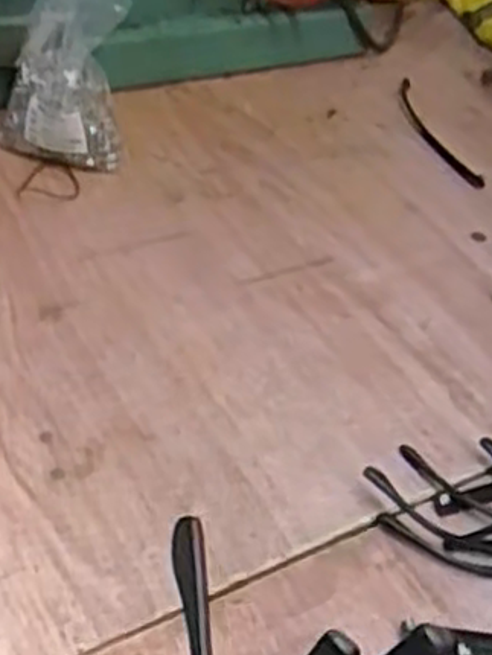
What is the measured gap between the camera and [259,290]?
56.4cm

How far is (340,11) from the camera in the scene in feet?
2.455

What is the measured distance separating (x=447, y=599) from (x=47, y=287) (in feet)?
0.840

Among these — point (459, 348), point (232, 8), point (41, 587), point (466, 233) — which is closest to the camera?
point (41, 587)

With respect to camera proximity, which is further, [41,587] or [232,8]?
[232,8]

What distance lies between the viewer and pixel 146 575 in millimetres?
426

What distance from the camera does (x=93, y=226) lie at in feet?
1.943

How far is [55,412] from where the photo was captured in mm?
484

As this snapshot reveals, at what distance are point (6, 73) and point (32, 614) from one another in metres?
0.349

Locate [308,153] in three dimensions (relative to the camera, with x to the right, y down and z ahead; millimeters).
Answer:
(40, -113, 667)

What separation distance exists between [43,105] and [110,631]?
1.047 feet

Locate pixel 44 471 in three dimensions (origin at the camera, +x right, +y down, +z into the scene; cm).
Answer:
(-8.6, 6.1, 46.0)

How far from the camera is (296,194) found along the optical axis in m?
0.634

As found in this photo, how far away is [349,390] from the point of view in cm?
51.6

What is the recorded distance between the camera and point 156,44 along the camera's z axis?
68.9 cm

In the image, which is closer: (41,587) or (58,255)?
(41,587)

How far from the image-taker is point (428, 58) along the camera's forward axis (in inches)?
31.24

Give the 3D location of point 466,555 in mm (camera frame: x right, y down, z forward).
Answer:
(93, 96, 443)

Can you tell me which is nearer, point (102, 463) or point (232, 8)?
point (102, 463)

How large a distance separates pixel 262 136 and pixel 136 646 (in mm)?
375

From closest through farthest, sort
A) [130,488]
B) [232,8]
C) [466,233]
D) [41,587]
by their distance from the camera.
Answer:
[41,587], [130,488], [466,233], [232,8]

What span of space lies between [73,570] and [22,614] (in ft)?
0.086

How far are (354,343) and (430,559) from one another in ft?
0.436
